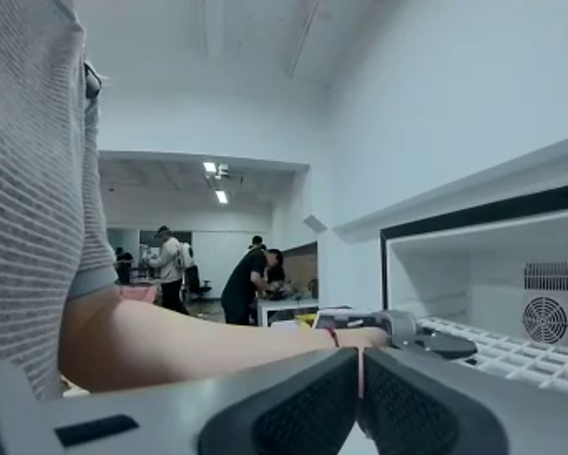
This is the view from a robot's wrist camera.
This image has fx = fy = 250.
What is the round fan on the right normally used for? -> Moving air
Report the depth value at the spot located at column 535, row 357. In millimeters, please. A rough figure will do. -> 166
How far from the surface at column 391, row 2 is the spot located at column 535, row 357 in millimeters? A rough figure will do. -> 1978
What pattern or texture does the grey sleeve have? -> It has a ribbed texture with fine lines.
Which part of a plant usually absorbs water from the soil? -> The roots
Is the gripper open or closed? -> The gripper is closed, or very nearly so.
